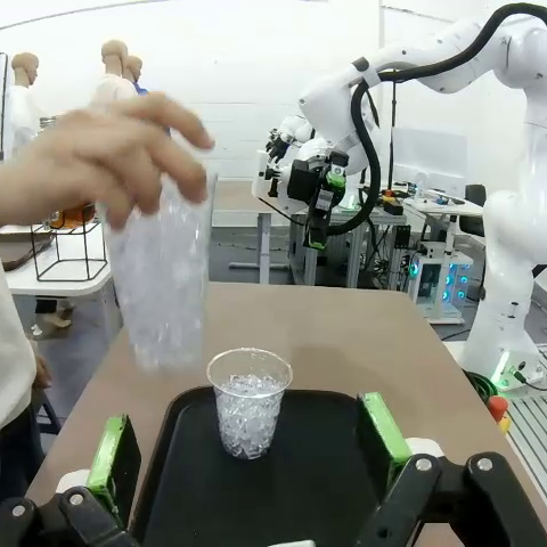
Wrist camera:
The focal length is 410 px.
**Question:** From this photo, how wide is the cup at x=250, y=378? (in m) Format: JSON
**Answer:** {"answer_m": 0.071}

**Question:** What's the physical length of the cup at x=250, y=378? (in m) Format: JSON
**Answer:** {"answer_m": 0.122}

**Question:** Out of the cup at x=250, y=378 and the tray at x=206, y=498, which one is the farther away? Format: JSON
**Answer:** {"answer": "cup"}

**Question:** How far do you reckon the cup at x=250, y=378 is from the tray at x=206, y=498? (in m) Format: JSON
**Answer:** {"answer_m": 0.145}

